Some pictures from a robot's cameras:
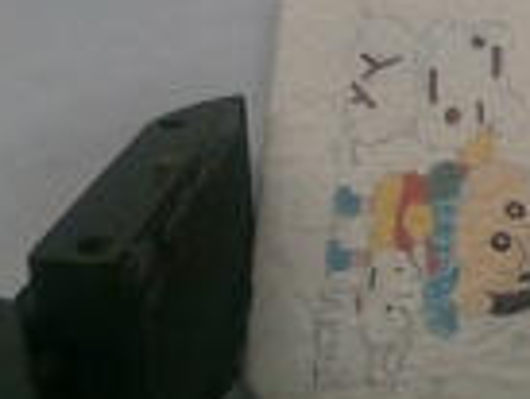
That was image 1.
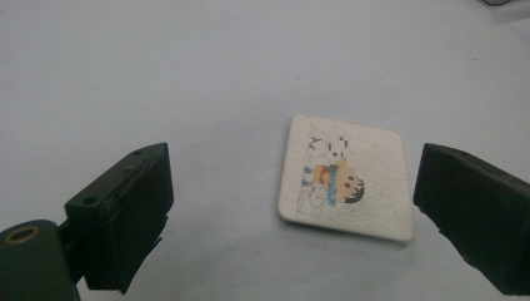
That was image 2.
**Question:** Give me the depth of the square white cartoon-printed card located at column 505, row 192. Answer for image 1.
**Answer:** About 8.6 cm.

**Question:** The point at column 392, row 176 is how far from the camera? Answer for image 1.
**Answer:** About 8.9 cm.

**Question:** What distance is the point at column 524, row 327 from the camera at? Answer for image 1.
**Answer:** About 8.3 cm.

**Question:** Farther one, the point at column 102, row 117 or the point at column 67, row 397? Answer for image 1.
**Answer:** The point at column 102, row 117.

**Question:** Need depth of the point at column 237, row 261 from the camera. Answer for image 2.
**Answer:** About 10.8 cm.

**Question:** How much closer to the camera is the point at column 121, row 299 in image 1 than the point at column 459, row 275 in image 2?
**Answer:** 4.3 cm.

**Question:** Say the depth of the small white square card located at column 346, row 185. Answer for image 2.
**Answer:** About 12.3 cm.

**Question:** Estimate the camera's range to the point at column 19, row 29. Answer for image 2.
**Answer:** About 17.8 cm.

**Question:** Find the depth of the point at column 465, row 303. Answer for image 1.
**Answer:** About 8.4 cm.

